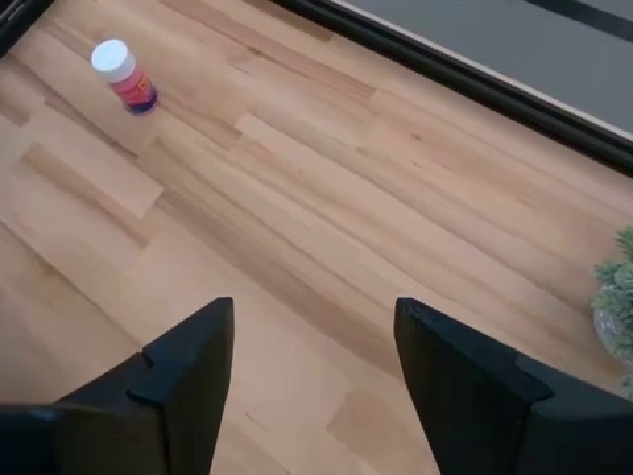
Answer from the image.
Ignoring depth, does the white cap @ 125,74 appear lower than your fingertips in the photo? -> no
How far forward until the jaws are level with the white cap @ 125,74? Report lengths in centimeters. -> 36
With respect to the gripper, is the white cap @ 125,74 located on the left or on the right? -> left
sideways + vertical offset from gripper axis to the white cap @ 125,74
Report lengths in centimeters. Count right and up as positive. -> -16, 6
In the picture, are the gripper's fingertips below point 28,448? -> no
